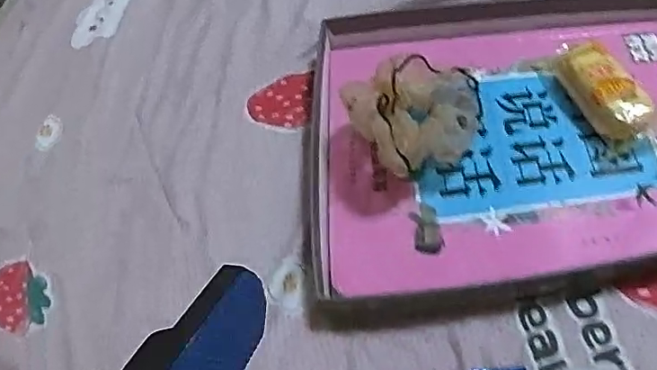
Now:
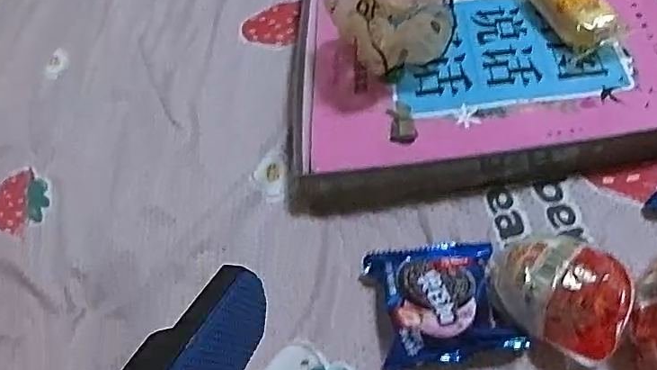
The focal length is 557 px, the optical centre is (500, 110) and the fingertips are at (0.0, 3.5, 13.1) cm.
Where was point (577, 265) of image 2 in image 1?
out of view
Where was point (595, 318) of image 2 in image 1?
out of view
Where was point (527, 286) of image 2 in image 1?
out of view
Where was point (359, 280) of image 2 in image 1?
out of view
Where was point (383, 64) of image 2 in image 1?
[406, 168]
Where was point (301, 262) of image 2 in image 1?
out of view
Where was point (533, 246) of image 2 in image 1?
out of view
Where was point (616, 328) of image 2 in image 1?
out of view
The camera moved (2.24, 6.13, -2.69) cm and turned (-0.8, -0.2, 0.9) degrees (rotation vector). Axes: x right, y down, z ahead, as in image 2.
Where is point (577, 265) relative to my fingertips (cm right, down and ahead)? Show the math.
Match in image 1: out of view, so can't triangulate
Estimated depth: about 25.2 cm
Right of the camera: about 3.6 cm
Down from the camera: about 7.2 cm
From the fingertips = (right, down, depth) - fingertips = (3.6, 7.2, 25.2) - (0.0, 3.5, 13.1) = (3.6, 3.7, 12.1) cm
Between the fingers? no
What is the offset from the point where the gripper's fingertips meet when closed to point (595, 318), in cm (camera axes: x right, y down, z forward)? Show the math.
Match in image 1: out of view, so can't triangulate
Estimated depth: about 24.2 cm
Right of the camera: about 4.4 cm
Down from the camera: about 9.6 cm
From the fingertips = (right, down, depth) - fingertips = (4.4, 9.6, 24.2) - (0.0, 3.5, 13.1) = (4.4, 6.1, 11.1) cm
Between the fingers? no
